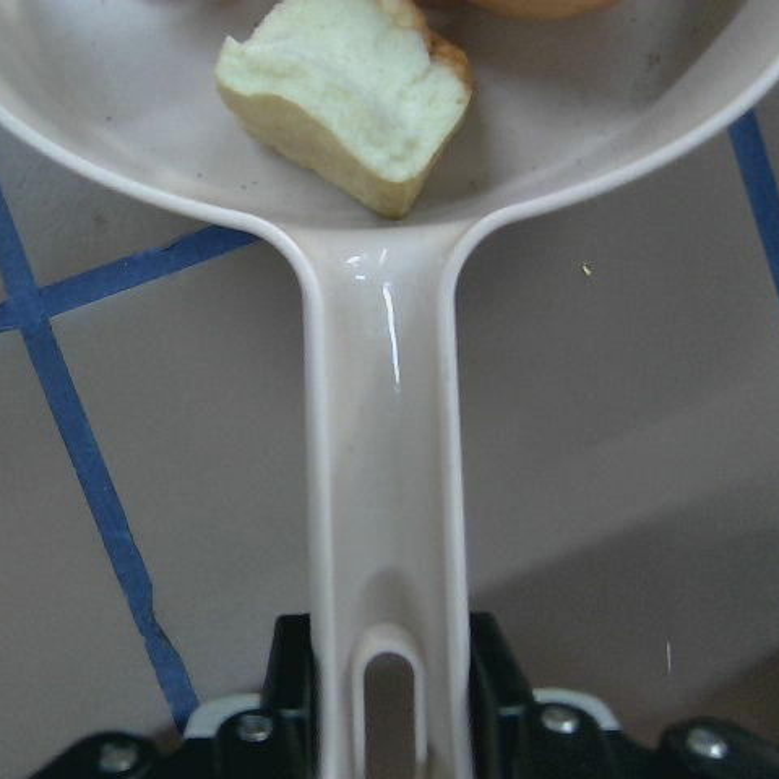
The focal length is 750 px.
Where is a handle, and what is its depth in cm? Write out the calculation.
Location: (387, 526)
Opposite edges: (311, 506), (462, 503)
Apparent span = sqrt((462 - 311)^2 + (506 - 503)^2) = 151 px
Actual span: about 3.1 cm
Distance = focal length * actual span / apparent span = 750 * 3.1 / 151 = 15.4 cm
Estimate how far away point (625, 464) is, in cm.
26.3
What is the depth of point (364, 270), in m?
0.166
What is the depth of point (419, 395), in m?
0.160
